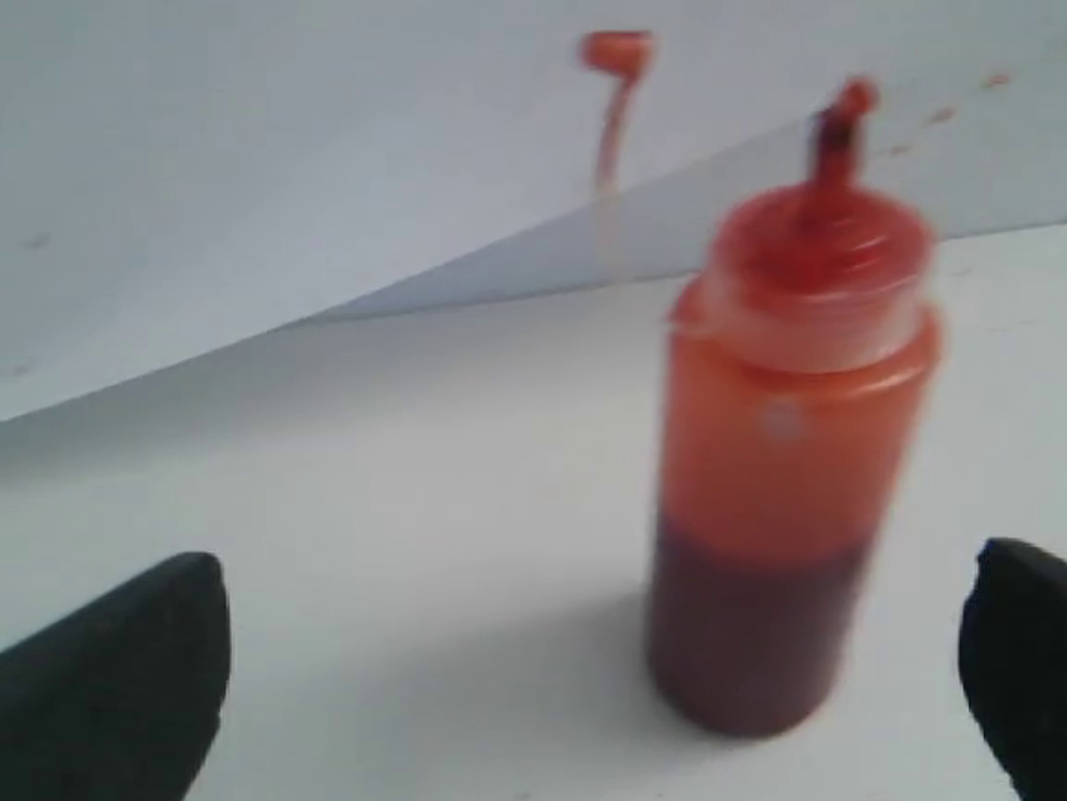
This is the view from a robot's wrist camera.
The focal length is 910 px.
Q1. Would a ruler show the bottle at x=804, y=332 as wider than 11 centimeters? Reply YES or NO.
A1. NO

Q2. depth from camera for the bottle at x=804, y=332
A2. Measured from the camera, the bottle at x=804, y=332 is 20.7 centimeters away.

